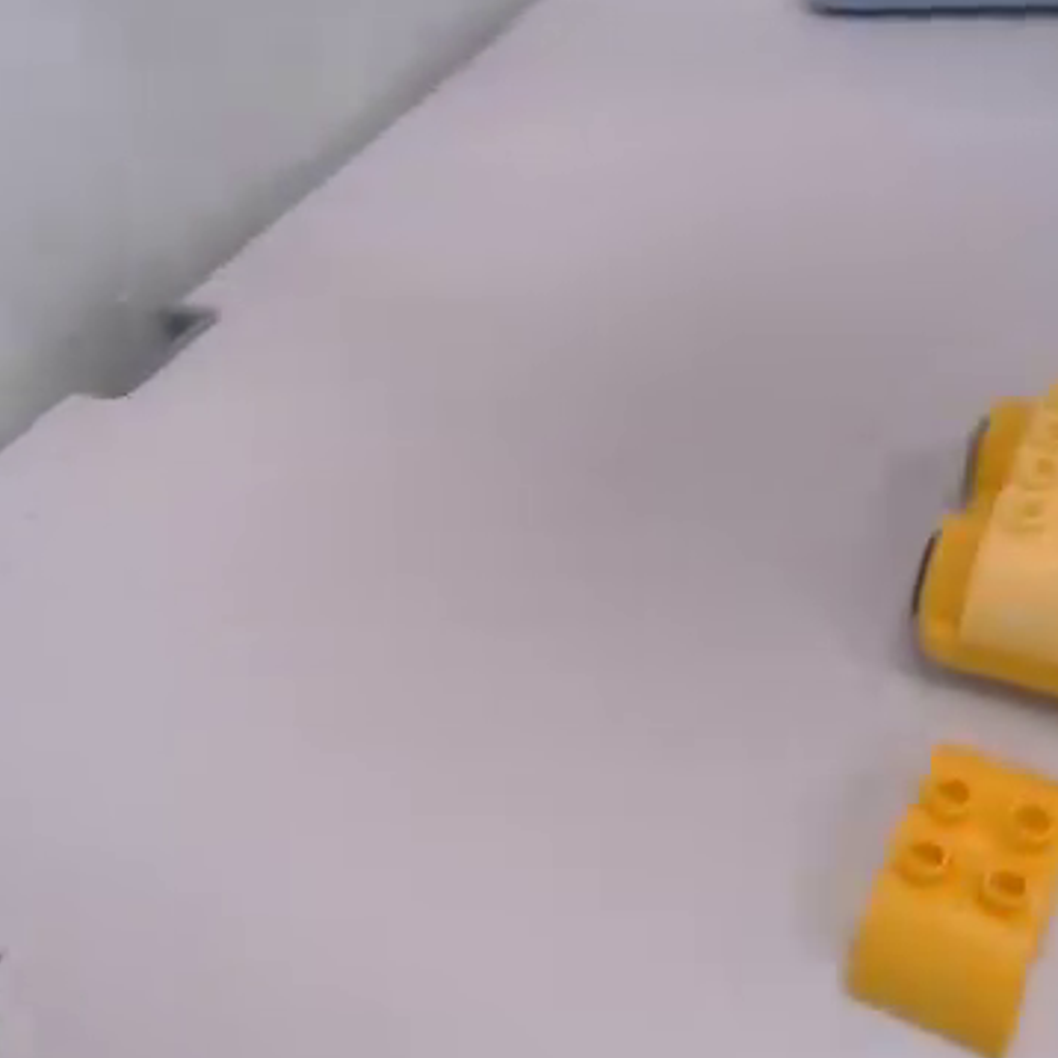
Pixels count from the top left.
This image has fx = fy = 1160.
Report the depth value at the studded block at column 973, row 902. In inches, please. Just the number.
8.8
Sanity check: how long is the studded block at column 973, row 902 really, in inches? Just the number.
2.2
